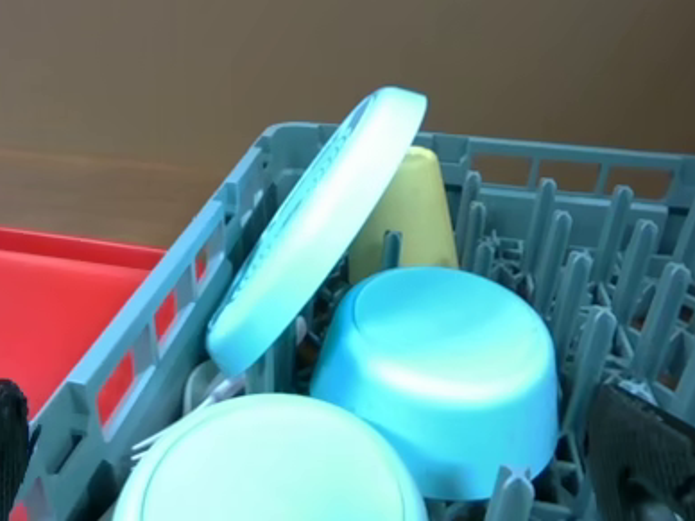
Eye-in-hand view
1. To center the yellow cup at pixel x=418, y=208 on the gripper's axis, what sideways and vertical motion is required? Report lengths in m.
Right: 0.068 m; down: 0.083 m
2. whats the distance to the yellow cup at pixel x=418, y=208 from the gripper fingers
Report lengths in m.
About 0.271 m
